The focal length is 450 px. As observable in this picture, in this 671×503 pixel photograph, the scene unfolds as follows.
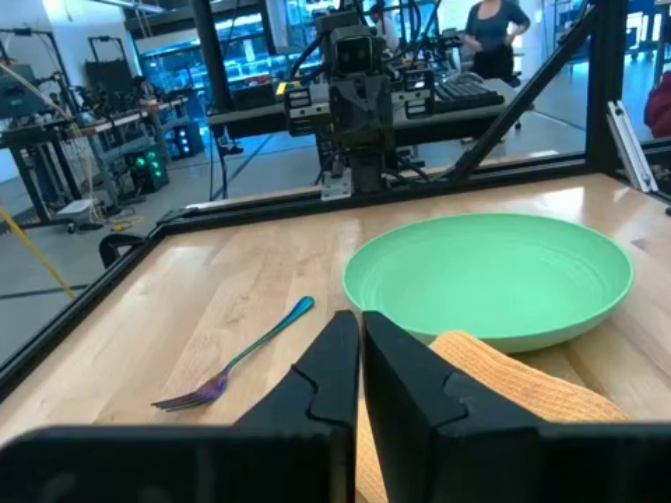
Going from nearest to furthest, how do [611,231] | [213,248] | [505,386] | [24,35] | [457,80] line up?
1. [505,386]
2. [611,231]
3. [213,248]
4. [457,80]
5. [24,35]

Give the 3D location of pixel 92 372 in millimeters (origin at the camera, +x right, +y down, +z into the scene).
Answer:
(-233, 116, 422)

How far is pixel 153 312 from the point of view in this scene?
0.522 meters

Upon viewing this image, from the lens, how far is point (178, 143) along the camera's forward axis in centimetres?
511.9

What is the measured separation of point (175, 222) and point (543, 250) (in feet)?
1.960

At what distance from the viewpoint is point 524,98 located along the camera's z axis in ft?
2.323

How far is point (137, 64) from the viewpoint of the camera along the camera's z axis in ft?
15.466

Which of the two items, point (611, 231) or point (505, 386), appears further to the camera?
point (611, 231)

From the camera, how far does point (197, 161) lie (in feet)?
17.257

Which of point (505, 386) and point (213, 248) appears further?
point (213, 248)

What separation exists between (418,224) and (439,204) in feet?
0.619

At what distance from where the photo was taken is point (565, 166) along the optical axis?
2.429ft

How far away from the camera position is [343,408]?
0.202 ft

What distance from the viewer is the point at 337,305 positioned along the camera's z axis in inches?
18.56

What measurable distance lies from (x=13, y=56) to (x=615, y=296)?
17.075ft

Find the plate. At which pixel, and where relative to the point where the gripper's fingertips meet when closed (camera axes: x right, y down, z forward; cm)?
[492, 277], offset (15.0, 0.6, 34.6)

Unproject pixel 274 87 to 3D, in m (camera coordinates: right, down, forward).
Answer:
(-0.156, -0.419, 1.152)

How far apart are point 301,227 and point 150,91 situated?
463.1 centimetres
